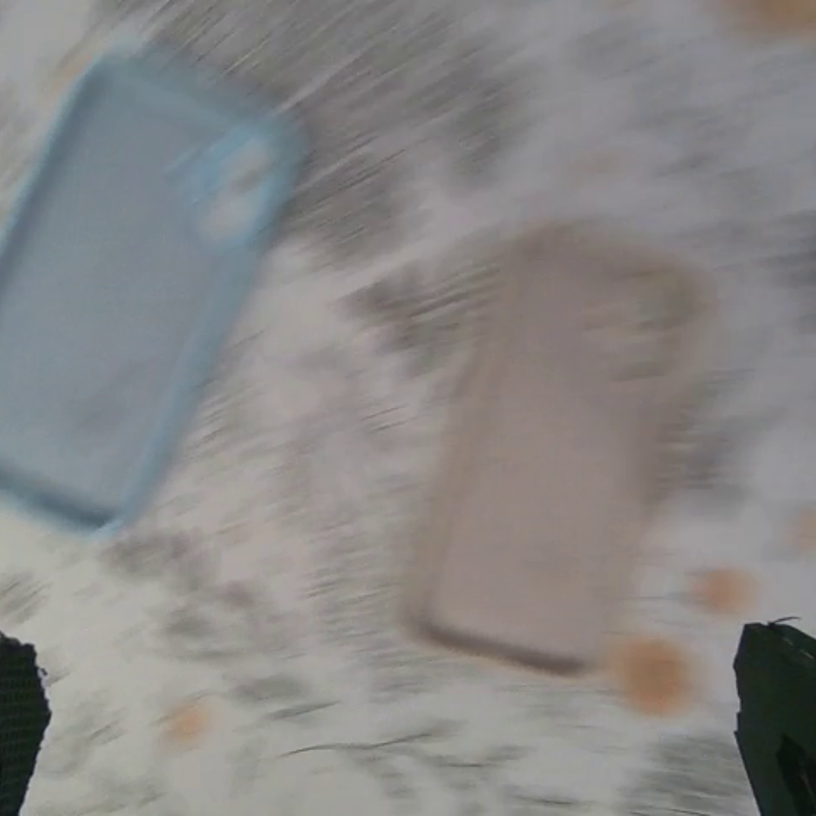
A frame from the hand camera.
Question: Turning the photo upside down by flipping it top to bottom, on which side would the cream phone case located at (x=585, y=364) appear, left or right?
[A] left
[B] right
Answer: [B]

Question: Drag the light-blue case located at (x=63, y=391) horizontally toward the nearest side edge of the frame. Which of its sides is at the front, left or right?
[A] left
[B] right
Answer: [A]

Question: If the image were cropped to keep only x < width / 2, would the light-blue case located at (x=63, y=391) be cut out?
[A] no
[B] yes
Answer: [A]

